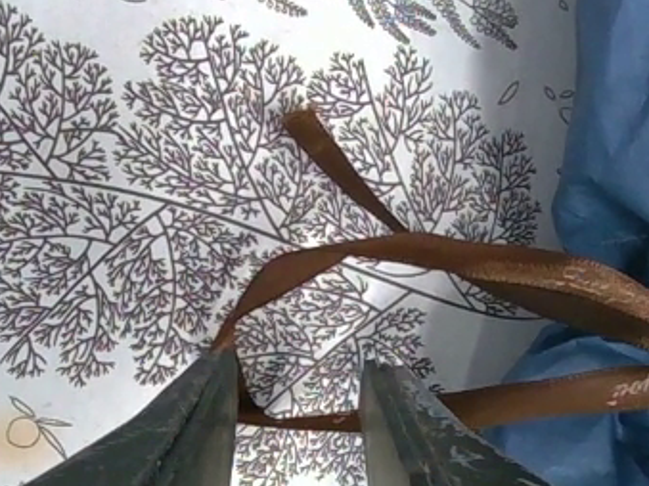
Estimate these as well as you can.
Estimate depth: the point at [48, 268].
0.168 metres
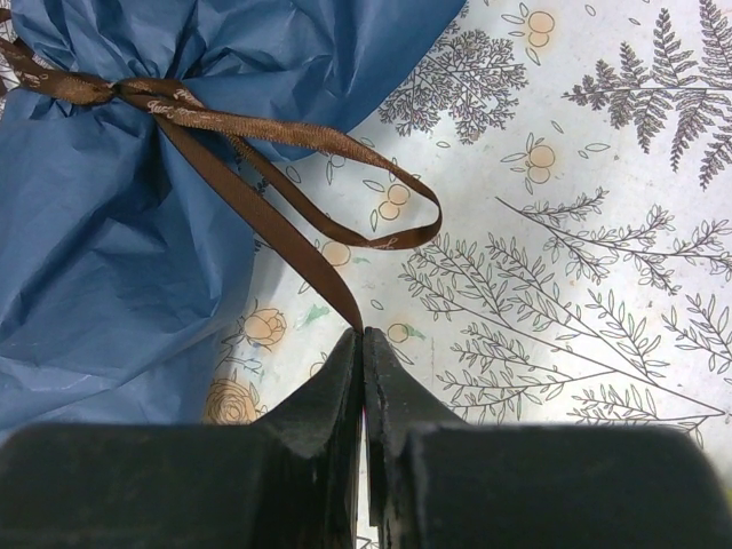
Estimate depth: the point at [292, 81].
0.170 metres
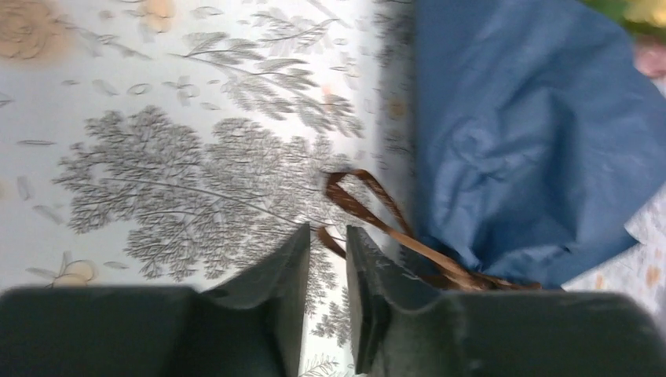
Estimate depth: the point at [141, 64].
0.142 metres
